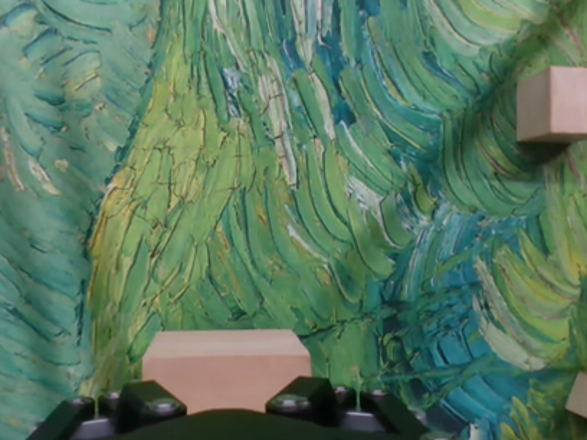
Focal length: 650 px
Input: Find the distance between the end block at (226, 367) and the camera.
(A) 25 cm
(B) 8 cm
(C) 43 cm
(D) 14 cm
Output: (A)
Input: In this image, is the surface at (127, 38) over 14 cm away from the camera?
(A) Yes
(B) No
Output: (A)
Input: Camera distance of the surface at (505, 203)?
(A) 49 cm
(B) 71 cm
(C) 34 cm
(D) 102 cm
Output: (C)
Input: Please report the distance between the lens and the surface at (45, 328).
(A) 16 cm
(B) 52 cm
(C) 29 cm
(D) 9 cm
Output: (C)
